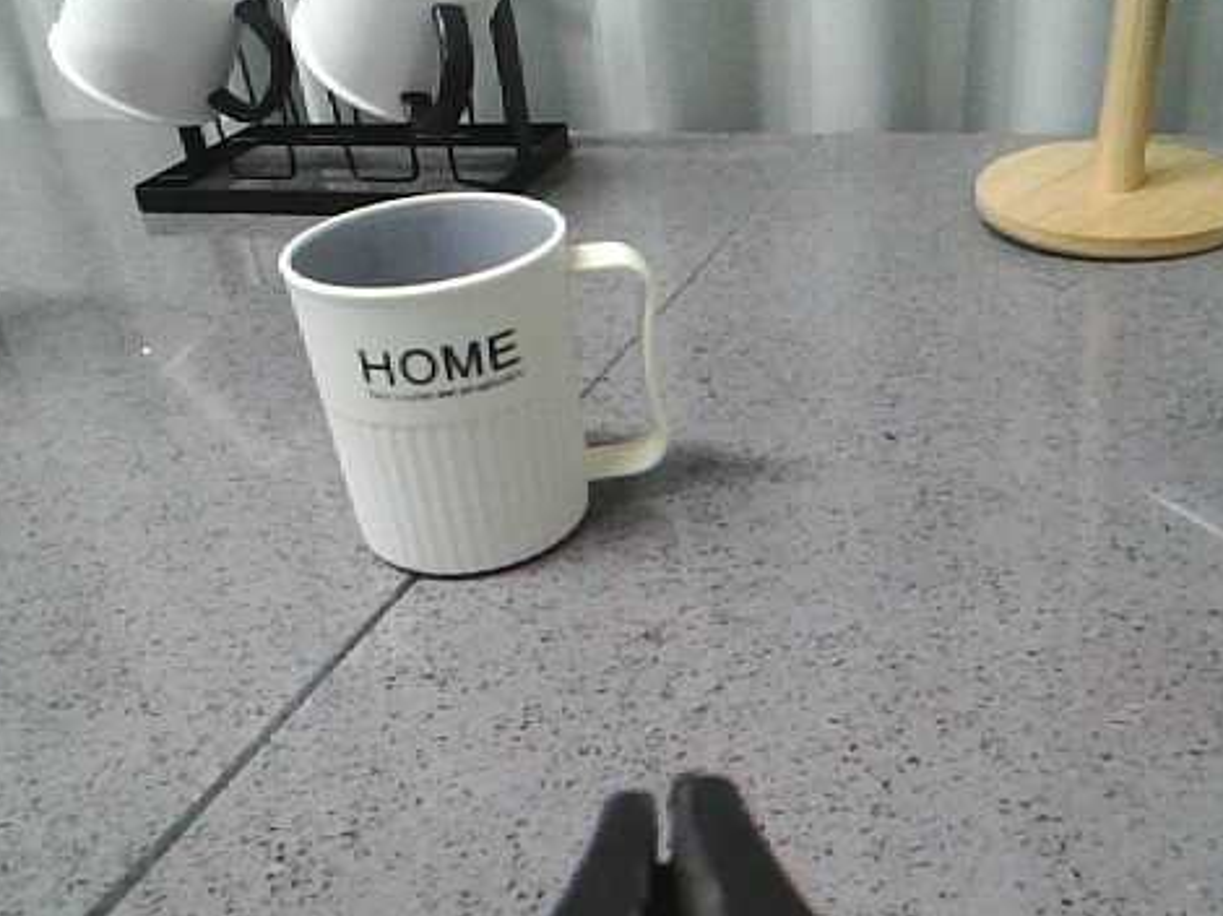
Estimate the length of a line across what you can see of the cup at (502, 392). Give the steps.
Actual span ≈ 11.5 cm
Opposite edges: (442, 194), (549, 545)
Span in the image = √((549 − 442)² + (545 − 194)²) = 367 px
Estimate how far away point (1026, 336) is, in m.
0.50
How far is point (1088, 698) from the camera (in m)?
0.32
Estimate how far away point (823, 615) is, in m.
0.36
